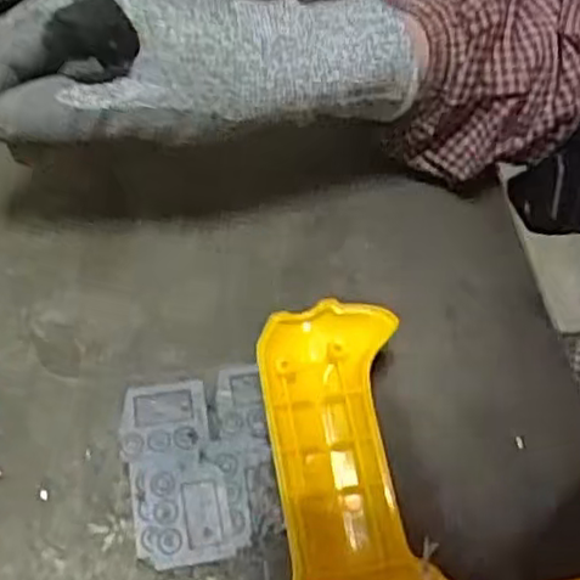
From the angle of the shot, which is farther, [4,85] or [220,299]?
[220,299]

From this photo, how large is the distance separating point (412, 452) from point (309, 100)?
0.455 ft

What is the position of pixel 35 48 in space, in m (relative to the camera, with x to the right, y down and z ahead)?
(-0.090, -0.086, 0.272)

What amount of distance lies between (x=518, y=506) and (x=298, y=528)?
3.37 inches

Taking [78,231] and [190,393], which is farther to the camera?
[78,231]

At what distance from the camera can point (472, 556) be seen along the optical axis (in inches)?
11.70

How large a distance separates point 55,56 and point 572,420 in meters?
0.236

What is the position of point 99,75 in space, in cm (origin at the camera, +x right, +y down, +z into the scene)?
(-7.0, -7.8, 28.3)

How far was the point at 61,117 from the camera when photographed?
28.2 cm

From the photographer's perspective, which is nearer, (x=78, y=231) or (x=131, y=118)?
(x=131, y=118)

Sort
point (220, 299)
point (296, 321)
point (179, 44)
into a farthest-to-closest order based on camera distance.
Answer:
point (220, 299), point (296, 321), point (179, 44)

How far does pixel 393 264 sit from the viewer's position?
0.353 m

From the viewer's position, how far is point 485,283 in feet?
1.142

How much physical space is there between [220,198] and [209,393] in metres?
0.102

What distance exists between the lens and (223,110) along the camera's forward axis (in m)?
0.286

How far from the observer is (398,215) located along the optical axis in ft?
1.192

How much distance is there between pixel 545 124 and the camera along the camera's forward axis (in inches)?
13.48

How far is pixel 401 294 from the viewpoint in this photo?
347 mm

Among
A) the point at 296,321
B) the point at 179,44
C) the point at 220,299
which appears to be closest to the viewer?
the point at 179,44

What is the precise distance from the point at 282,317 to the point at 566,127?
15.1 cm

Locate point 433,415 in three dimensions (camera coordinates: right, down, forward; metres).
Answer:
(0.055, 0.048, 0.319)

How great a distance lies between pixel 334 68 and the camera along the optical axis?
0.964 ft
